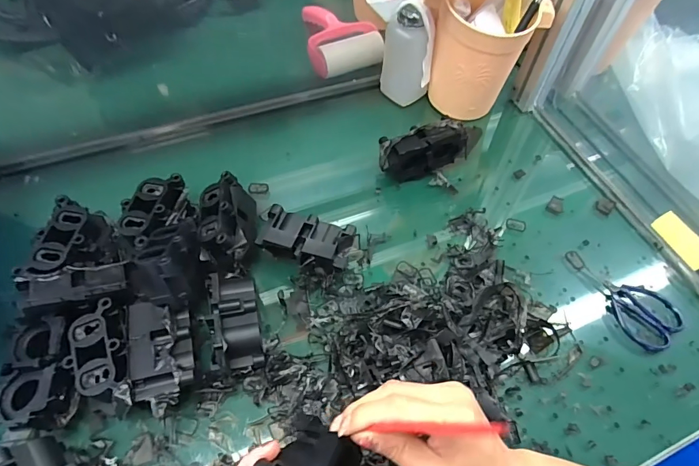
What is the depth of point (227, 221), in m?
0.428
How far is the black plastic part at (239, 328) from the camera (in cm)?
40.5
